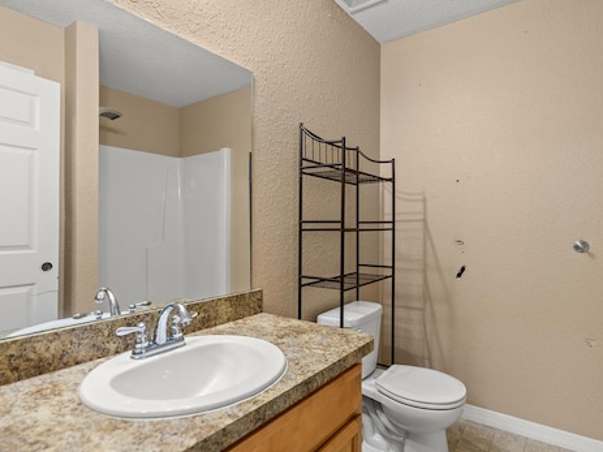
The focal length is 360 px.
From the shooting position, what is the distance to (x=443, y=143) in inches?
83.7

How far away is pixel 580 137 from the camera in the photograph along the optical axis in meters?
1.70

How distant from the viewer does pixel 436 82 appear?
2.15 meters

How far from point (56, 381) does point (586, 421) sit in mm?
2248

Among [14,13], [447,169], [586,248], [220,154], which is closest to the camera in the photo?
[14,13]

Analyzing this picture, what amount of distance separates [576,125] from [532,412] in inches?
60.7

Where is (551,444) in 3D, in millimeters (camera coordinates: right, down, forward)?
(1311, 1142, 1781)

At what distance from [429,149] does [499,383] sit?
1432mm

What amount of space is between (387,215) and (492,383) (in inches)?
46.2

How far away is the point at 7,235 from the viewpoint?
910 millimetres

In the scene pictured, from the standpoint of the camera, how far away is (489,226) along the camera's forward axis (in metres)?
1.97

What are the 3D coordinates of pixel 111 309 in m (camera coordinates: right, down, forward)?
(-0.54, 0.24, 1.08)

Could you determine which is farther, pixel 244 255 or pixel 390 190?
pixel 390 190

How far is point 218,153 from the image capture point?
1389mm

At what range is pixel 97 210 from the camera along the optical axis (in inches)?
42.1

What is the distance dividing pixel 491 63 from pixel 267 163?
1450 millimetres

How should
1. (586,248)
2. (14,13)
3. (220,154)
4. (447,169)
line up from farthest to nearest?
(447,169) > (586,248) > (220,154) > (14,13)

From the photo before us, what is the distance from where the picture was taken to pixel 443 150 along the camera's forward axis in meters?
2.13

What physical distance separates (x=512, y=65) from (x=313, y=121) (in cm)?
117

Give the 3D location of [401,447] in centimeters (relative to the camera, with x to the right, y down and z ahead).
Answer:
(50, 108, 174)

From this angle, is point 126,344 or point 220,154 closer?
point 126,344

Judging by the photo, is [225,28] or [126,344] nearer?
[126,344]

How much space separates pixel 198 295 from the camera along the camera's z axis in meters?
1.30
